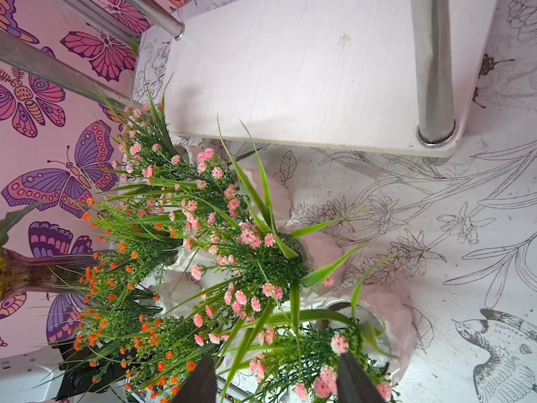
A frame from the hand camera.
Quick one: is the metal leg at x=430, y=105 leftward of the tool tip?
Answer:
no
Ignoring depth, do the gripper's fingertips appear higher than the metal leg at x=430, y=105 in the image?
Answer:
No.
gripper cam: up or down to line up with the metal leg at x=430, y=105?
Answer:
Up, in the image.
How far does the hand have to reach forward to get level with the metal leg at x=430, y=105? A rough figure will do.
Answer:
13 cm along the approach axis.
